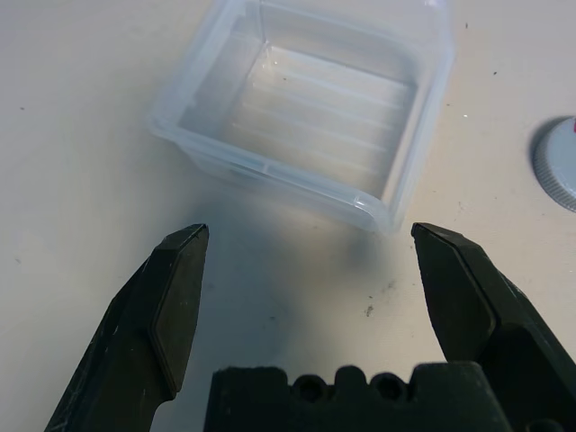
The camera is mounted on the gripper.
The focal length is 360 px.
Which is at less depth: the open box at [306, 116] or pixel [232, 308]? Pixel [232, 308]
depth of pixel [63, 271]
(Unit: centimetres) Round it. 16 centimetres
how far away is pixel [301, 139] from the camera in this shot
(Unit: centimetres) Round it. 18 centimetres
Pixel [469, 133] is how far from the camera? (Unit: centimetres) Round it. 17 centimetres
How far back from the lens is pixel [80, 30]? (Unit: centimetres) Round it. 20 centimetres
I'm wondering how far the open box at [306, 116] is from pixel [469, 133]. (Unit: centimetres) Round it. 8 centimetres
